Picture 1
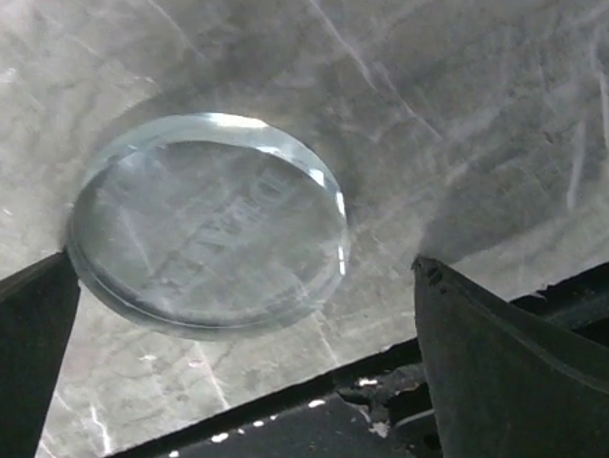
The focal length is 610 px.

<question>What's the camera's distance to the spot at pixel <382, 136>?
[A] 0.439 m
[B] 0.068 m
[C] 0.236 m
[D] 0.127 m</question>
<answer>[D] 0.127 m</answer>
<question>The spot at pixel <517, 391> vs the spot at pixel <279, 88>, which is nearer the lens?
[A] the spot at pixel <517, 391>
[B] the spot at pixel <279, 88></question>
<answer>[A] the spot at pixel <517, 391></answer>
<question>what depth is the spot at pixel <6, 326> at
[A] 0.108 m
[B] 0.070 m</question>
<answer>[A] 0.108 m</answer>
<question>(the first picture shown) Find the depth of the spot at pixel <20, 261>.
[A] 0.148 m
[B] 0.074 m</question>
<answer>[A] 0.148 m</answer>
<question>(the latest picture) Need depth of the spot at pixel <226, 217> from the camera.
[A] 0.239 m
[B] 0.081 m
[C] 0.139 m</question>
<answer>[C] 0.139 m</answer>
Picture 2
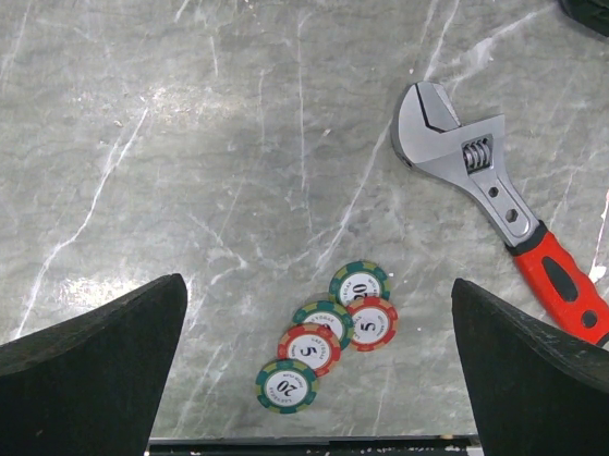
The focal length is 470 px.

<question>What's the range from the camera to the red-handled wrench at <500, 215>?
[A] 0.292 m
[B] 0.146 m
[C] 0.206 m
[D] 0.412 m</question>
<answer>[A] 0.292 m</answer>
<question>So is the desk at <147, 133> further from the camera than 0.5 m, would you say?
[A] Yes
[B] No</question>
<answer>[B] No</answer>
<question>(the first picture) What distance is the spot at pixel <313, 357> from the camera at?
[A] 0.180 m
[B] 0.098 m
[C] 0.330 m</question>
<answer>[A] 0.180 m</answer>
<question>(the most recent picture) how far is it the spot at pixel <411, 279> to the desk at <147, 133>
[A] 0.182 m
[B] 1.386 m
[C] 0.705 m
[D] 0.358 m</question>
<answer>[A] 0.182 m</answer>
